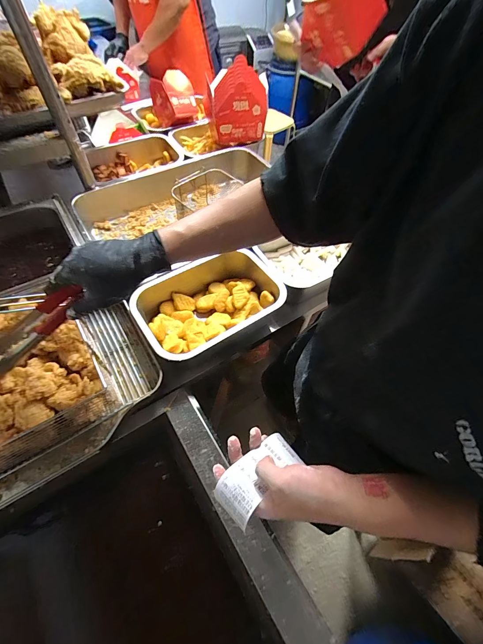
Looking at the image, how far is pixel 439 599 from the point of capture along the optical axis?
2.548ft

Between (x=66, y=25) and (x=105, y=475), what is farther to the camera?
(x=66, y=25)

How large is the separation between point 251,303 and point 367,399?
410mm

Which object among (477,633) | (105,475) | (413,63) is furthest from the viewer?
(477,633)

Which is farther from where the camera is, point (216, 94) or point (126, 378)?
point (216, 94)

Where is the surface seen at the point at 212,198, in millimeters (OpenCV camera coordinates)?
(-100, -418, 1011)

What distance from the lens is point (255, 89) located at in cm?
90.4

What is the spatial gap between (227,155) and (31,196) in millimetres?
751

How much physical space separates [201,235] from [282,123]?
6.804 ft

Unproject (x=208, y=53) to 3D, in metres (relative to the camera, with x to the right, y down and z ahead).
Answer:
(-0.175, -1.427, 1.582)

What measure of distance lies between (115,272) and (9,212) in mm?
549

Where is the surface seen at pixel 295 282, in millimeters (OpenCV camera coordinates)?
(148, -108, 812)

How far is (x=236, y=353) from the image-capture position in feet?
2.266

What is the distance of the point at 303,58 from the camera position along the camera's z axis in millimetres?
826

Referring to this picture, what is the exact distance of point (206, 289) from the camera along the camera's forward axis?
2.497 ft

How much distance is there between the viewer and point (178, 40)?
52.66 inches

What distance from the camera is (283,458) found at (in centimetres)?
36.5

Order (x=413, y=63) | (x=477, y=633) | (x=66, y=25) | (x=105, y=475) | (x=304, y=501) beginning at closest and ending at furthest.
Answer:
(x=413, y=63) → (x=304, y=501) → (x=105, y=475) → (x=477, y=633) → (x=66, y=25)

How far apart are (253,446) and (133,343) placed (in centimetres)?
37.5

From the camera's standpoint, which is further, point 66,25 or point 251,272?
point 66,25

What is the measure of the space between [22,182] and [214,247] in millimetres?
1038

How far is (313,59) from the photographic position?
33.29 inches

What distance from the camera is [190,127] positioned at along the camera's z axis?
107.1 cm
